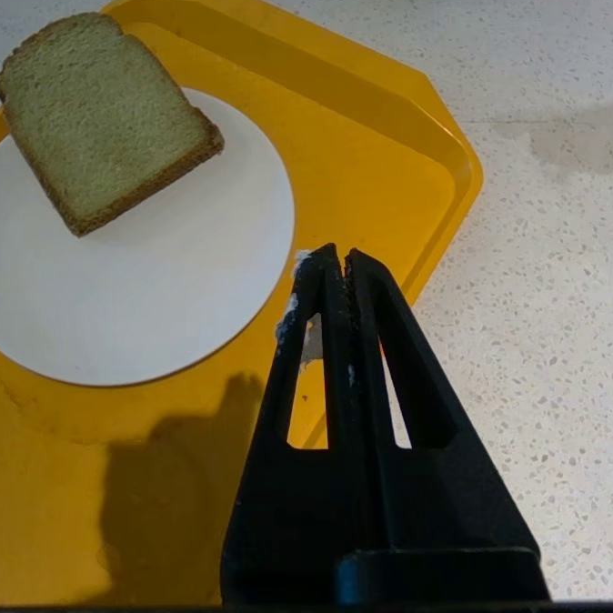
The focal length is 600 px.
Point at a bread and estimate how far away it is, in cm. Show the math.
Pixel: (106, 125)
Opposite edges: (26, 158), (164, 68)
Size in pixels = √((164 − 26)² + (158 − 68)²) = 165 px
Physical size ≈ 10.0 cm
Depth = focal length × physical size / size in pixels = 600 × 10.0 / 165 = 36.4 cm
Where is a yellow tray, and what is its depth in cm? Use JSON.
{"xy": [70, 514], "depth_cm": 29.9}
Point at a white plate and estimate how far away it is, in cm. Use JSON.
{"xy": [106, 306], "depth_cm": 34.1}
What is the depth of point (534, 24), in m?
0.437
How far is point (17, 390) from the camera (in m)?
0.325
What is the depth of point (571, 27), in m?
0.435
